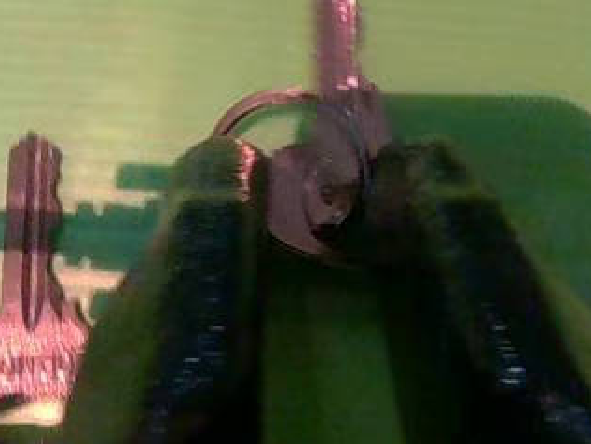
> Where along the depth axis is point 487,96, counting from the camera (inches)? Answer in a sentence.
From the viewpoint of this photo, point 487,96 is 5 inches away.
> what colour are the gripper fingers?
they look very dark, almost black.
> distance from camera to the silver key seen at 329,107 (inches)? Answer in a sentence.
The depth at the silver key seen at 329,107 is 5 inches.
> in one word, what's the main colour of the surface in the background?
green
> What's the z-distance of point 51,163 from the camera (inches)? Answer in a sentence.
The depth of point 51,163 is 4 inches.
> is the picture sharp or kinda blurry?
it's pretty blurry and grainy.
